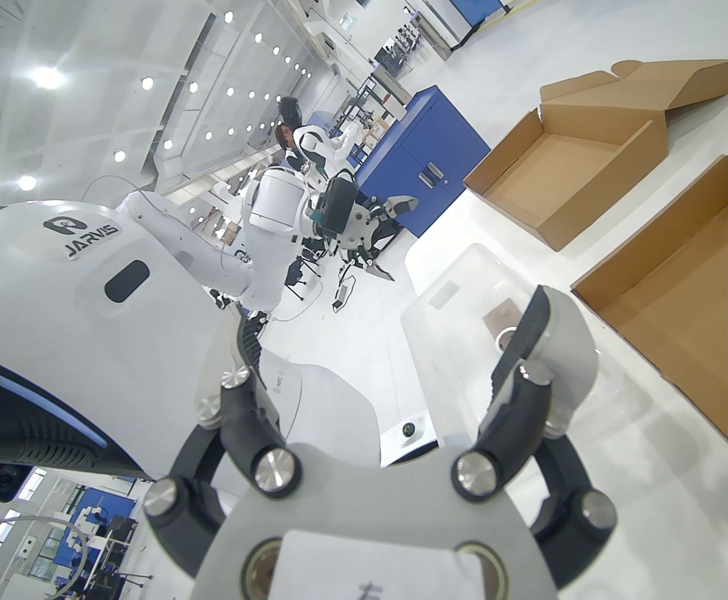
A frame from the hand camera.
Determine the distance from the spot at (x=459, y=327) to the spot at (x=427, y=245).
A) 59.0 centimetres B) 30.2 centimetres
B) 30.2 centimetres
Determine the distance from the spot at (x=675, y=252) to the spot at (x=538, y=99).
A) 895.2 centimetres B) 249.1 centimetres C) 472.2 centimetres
B) 249.1 centimetres
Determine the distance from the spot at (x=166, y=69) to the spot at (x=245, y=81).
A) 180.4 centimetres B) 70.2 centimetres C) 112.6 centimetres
A) 180.4 centimetres
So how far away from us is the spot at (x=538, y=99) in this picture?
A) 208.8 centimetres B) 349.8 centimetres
A) 208.8 centimetres
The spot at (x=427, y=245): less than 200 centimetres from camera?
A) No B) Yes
B) Yes
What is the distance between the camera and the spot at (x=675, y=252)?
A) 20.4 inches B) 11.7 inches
B) 11.7 inches
